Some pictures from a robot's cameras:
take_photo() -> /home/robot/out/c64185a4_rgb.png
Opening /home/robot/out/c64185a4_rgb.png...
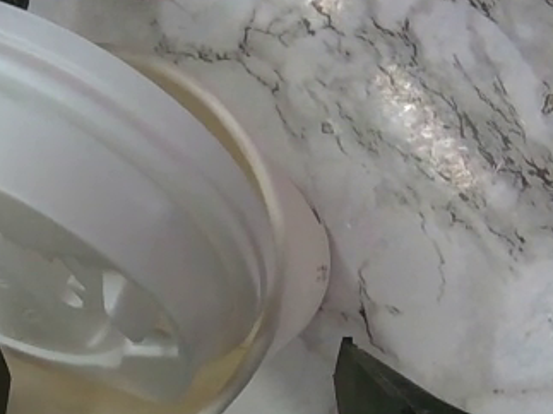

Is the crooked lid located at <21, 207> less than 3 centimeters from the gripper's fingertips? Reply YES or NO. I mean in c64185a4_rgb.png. NO
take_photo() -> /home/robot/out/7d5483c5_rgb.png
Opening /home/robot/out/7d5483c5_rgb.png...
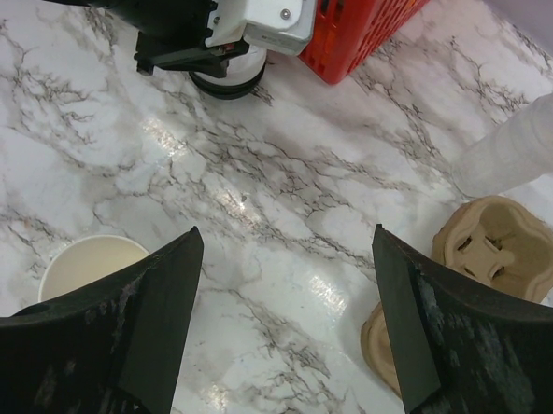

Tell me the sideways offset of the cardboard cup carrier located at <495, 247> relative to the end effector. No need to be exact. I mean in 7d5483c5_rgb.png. Right: 21 centimeters
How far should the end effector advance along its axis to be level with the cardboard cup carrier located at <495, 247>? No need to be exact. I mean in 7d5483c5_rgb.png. About 12 centimeters
